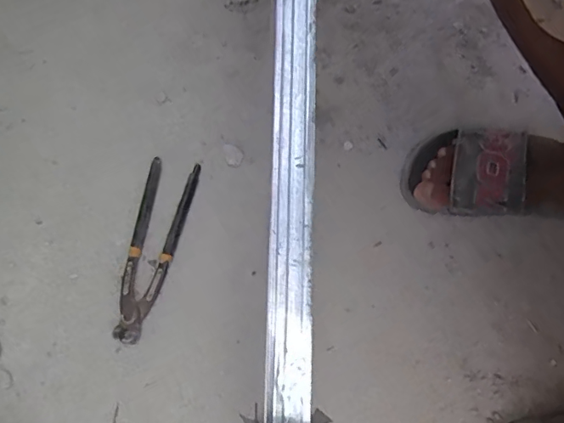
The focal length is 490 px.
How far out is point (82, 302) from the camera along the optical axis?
21.80 inches

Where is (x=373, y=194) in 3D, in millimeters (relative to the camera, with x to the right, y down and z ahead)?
(110, -20, 595)

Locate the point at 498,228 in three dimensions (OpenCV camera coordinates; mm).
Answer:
(256, 20, 583)

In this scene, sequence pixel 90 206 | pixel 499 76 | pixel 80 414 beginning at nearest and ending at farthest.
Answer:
pixel 80 414, pixel 90 206, pixel 499 76

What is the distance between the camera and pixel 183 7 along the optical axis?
696 millimetres

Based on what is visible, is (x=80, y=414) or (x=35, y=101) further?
(x=35, y=101)

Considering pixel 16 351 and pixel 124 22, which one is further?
pixel 124 22

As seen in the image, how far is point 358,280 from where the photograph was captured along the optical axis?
55.7 cm

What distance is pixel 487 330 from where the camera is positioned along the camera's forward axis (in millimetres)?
543

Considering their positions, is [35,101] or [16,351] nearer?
[16,351]

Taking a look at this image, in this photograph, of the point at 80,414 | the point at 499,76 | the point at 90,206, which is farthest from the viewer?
the point at 499,76

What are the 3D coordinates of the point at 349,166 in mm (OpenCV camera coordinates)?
(84, -56, 612)

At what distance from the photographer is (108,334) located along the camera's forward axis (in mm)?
539

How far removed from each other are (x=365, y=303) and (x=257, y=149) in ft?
0.751

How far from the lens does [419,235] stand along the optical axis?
579 millimetres

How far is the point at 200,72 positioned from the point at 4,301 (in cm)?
36.9

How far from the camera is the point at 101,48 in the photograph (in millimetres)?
661

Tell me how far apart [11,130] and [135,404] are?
377 mm

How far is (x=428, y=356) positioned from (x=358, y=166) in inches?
9.30

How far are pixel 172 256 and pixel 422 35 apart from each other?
451mm

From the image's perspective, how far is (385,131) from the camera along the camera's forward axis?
628 millimetres

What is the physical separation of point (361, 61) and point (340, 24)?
0.217 ft

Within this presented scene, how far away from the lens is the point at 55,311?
55.2cm
